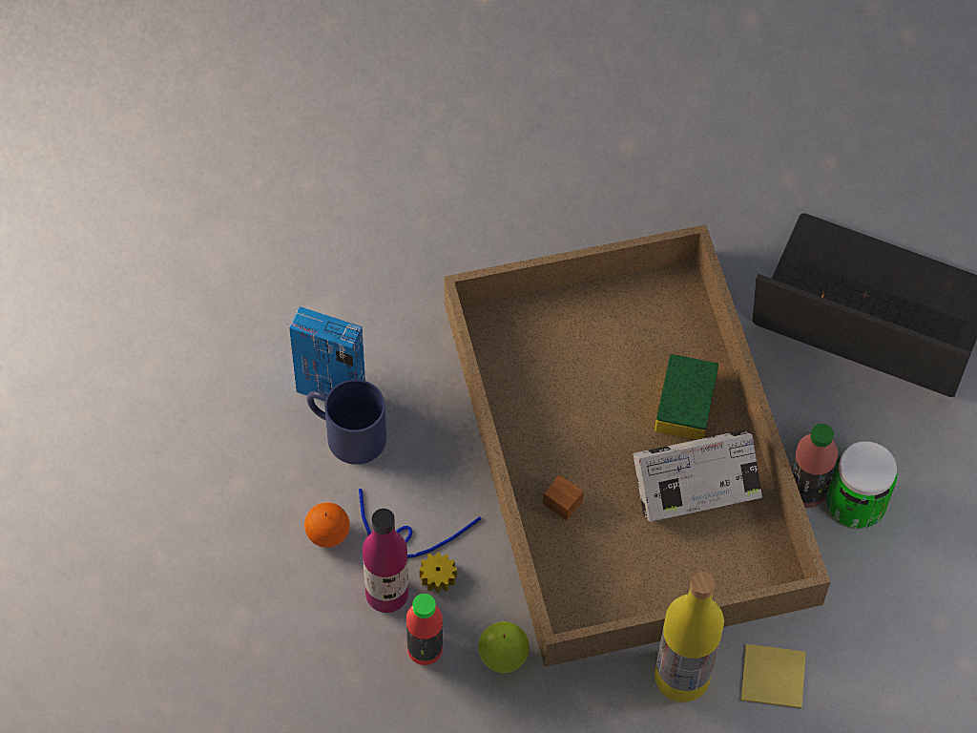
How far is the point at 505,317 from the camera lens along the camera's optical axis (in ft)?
11.508

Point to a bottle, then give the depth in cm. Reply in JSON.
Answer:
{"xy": [690, 641], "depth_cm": 304.3}

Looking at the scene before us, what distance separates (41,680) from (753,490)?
3.343 feet

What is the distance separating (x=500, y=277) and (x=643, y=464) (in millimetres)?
378

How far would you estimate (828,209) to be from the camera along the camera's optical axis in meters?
3.617

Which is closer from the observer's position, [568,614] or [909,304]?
[568,614]

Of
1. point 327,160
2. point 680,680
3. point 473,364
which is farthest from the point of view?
point 327,160

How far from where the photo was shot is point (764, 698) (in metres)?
3.208

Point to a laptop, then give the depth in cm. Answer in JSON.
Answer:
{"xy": [877, 292], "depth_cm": 352.8}

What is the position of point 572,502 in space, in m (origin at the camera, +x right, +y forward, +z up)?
(0.118, 3.316, -0.191)

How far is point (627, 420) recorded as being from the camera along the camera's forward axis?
11.230 feet

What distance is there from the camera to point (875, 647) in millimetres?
3253

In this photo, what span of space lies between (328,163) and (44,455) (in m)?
0.644

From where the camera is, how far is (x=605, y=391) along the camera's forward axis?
135.69 inches

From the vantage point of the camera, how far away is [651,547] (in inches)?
130.75

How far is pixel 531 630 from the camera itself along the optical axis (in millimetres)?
3258

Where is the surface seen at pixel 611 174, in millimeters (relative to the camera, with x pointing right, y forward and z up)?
(189, 3644, 297)

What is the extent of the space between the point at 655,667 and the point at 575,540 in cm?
22.6

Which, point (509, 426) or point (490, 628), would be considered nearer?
point (490, 628)
